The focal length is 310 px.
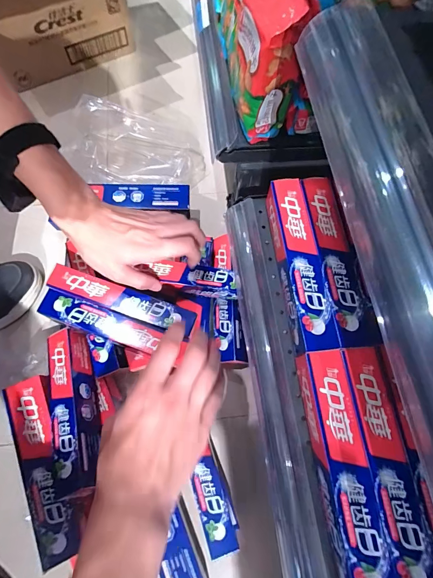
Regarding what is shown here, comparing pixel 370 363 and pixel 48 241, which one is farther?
pixel 48 241

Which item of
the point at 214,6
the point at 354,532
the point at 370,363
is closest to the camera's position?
the point at 354,532

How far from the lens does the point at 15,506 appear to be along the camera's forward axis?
0.46m

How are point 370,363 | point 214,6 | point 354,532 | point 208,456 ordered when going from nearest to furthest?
point 354,532
point 370,363
point 208,456
point 214,6

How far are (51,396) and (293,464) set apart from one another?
1.018 feet

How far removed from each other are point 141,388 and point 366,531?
0.24 m

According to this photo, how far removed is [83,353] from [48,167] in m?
0.26

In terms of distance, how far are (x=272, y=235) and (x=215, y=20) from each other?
39.4 cm

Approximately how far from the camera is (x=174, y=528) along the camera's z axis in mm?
418

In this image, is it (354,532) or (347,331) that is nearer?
(354,532)

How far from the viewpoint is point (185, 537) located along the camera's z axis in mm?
416

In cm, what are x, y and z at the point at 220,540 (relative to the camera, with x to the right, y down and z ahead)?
(0.5, 29.6, 36.6)

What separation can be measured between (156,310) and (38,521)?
272 mm

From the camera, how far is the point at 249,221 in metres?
0.46

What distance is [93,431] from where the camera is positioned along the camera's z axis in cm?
39.8

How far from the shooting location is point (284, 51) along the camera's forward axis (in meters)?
0.32

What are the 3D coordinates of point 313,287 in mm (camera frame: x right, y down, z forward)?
(112, -2, 358)

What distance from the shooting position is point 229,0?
1.430 ft

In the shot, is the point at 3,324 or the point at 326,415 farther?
the point at 3,324

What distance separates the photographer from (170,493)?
0.837 ft

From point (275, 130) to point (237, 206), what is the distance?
0.369 feet

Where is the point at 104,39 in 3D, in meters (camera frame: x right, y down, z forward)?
(-0.262, -0.583, 0.726)

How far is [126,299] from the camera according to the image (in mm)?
423
